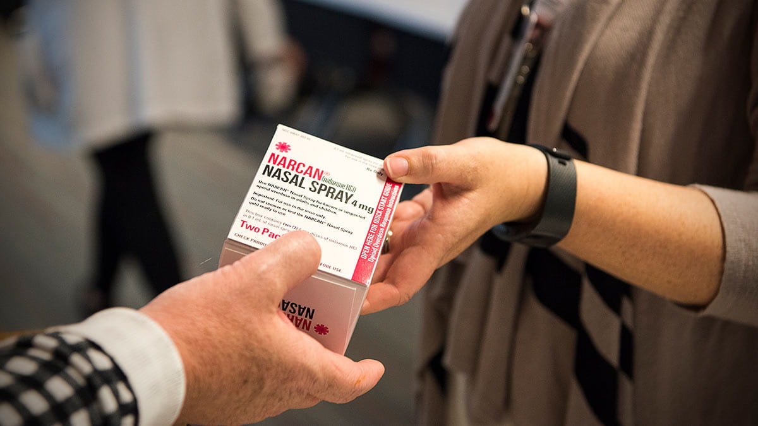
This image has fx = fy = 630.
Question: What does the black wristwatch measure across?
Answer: That'd be about 22 mm.

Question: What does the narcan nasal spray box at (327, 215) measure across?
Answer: That'd be about 102 mm.

